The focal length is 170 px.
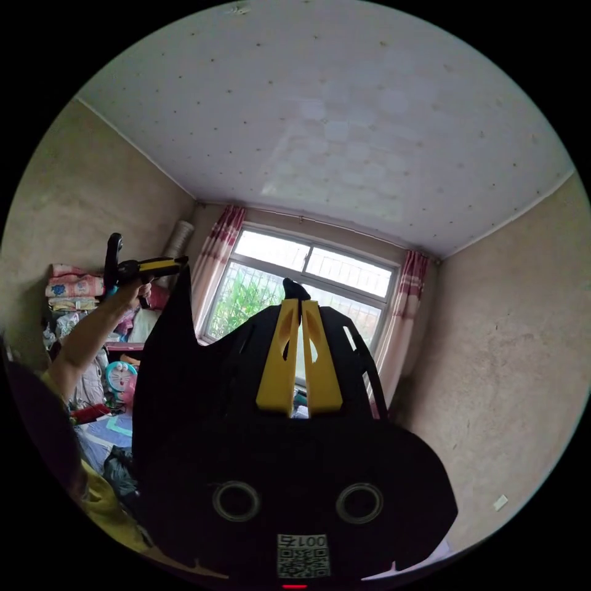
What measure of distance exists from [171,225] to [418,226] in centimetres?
398.7

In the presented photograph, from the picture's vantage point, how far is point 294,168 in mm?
1632

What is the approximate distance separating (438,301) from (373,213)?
57.35 inches

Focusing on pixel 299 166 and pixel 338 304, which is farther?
pixel 338 304

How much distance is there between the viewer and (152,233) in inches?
87.43

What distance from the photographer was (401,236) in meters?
2.081

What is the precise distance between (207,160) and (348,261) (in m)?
2.512

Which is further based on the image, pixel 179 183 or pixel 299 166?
pixel 179 183

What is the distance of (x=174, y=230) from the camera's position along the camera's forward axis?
8.647 feet

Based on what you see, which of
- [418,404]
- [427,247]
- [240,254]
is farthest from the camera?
[240,254]

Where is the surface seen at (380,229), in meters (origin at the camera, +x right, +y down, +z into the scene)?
(1.202, -1.009, 2.168)

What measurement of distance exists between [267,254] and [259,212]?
804 millimetres

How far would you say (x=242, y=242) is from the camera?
9.634 ft

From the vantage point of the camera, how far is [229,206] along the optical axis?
2.775 meters

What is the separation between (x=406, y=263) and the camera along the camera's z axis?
212.8 cm

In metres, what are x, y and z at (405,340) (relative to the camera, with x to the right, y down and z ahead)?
(1.397, 0.506, 1.924)

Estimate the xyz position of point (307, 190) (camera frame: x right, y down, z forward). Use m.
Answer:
(0.144, -1.414, 1.953)

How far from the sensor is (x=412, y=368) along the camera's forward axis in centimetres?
194.0

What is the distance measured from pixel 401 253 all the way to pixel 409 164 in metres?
1.463

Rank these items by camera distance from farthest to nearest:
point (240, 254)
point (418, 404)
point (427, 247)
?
point (240, 254)
point (427, 247)
point (418, 404)

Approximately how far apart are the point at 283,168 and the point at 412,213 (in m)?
1.575

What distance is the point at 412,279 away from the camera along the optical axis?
2027 mm

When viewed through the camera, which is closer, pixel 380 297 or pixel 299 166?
pixel 299 166
